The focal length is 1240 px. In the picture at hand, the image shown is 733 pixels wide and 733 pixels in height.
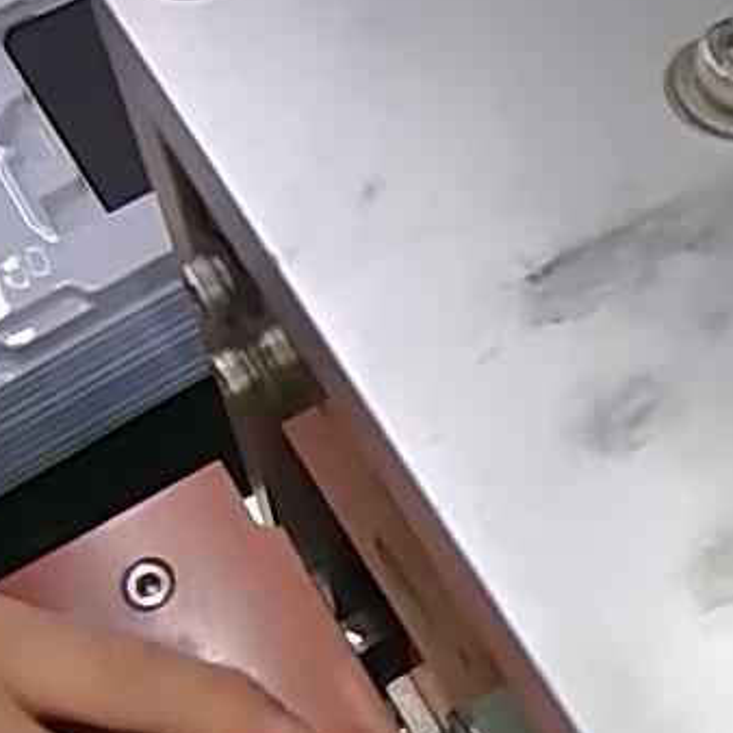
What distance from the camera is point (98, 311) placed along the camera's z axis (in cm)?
31.5

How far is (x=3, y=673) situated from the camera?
19.1 centimetres

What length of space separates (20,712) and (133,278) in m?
0.146

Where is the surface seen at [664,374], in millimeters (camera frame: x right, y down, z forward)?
(24, 0, 102)

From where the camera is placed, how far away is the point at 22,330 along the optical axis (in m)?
0.311

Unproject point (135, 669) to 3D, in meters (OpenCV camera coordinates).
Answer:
(-0.035, 0.046, 0.194)

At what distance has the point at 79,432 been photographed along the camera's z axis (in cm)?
35.9

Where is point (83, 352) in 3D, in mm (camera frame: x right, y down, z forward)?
(-74, -4, 326)

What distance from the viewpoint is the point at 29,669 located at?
0.192m

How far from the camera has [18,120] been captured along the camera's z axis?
0.339 metres

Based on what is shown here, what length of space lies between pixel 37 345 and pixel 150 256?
0.036 meters

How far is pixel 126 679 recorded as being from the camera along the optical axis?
7.60 inches

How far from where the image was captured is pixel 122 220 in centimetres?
31.7

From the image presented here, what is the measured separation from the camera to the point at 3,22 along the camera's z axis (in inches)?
14.07
